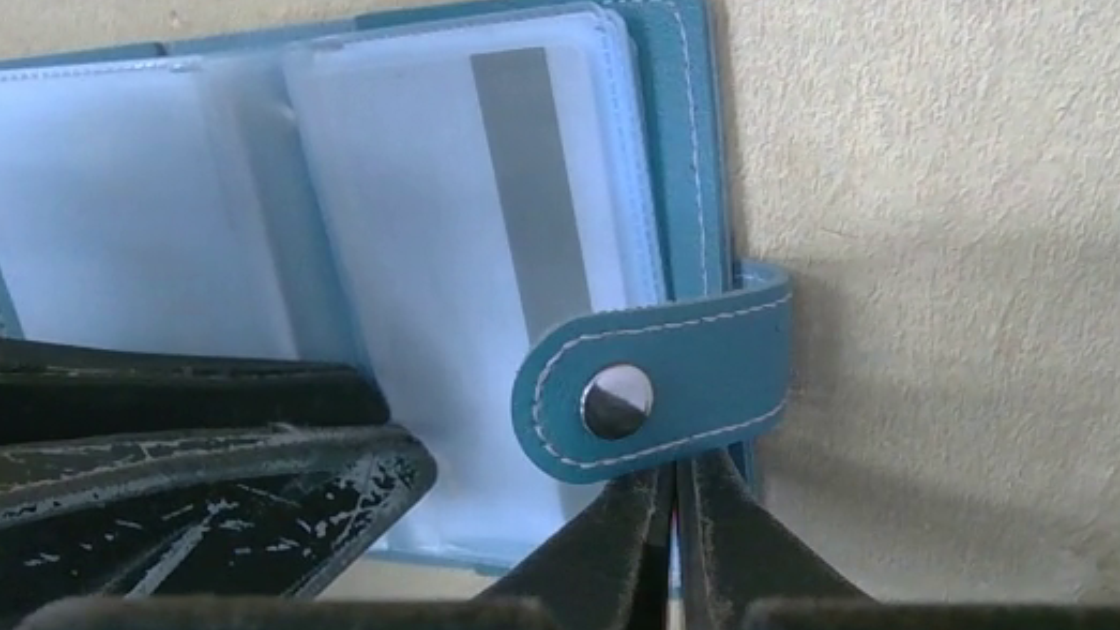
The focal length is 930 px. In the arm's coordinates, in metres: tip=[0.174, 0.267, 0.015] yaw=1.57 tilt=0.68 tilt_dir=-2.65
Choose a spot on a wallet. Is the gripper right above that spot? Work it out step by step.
Wallet: at (399, 191)
Where the gripper would land: (687, 430)
Offset right in the picture ≈ -0.050 m
Offset up in the picture ≈ 0.038 m
Picture right, in the arm's axes = (cos(yaw), sin(yaw)) = (cos(1.57), sin(1.57)) = (0.001, 1.000)
Picture up, in the arm's axes = (-sin(yaw), cos(yaw)) = (-1.000, 0.001)
Move = offset right · picture right + offset up · picture up = -0.050 · (0.001, 1.000) + 0.038 · (-1.000, 0.001) = (-0.038, -0.050) m
New position = tip + move = (0.174, 0.267) + (-0.038, -0.050) = (0.136, 0.217) m
Length of the move = √((-0.038)² + (-0.050)²) = 0.063 m
Lined up (within 0.02 m)? 0.063 ≥ 0.02, so no
